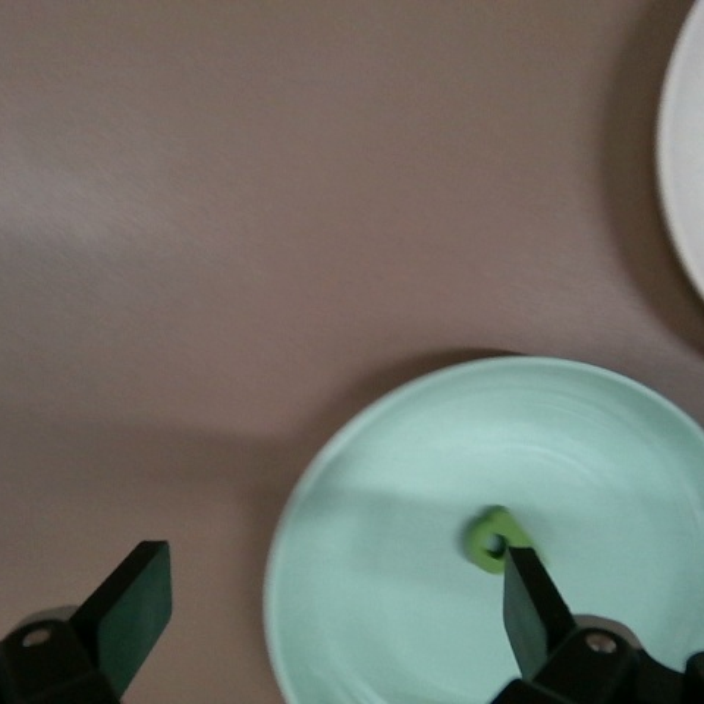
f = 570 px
(1) In the left-right direction, how far is the green plate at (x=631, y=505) from the fingers? Round it.
Solution: 12 centimeters right.
(2) How far ahead of the fingertips, along the approach axis, is the green plate? Round it.
Solution: 8 centimeters.
